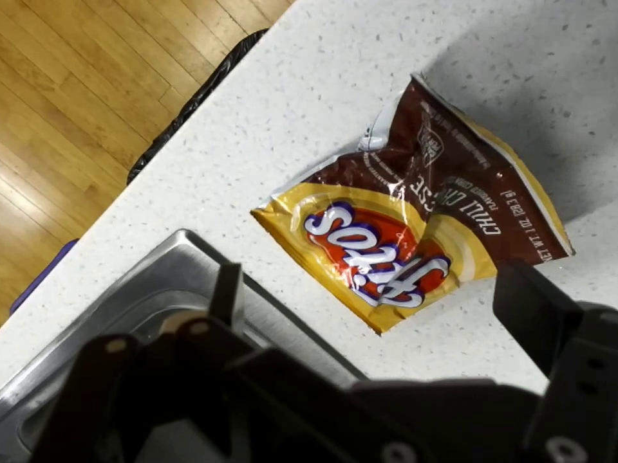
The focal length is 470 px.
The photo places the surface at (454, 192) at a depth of 23.5 cm.
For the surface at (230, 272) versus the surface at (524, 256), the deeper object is the surface at (524, 256).
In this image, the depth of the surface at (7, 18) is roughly 117.3 cm.
